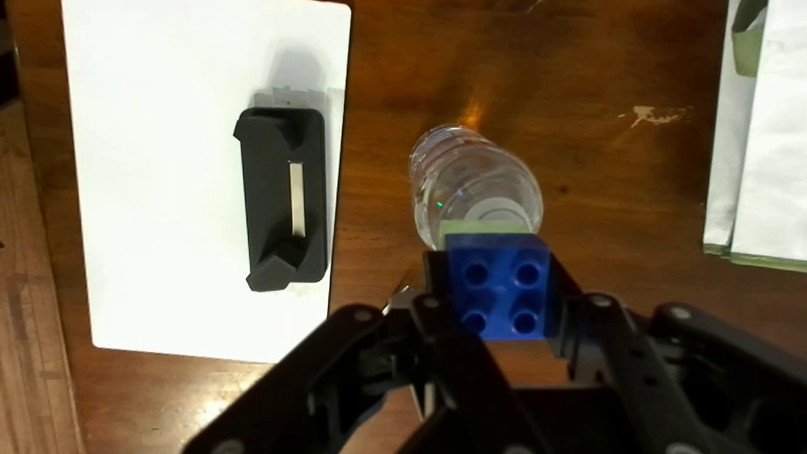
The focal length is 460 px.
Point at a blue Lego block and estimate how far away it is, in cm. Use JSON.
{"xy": [497, 260], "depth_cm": 14.4}
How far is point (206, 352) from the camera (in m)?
0.416
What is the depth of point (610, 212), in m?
0.391
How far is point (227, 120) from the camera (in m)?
0.355
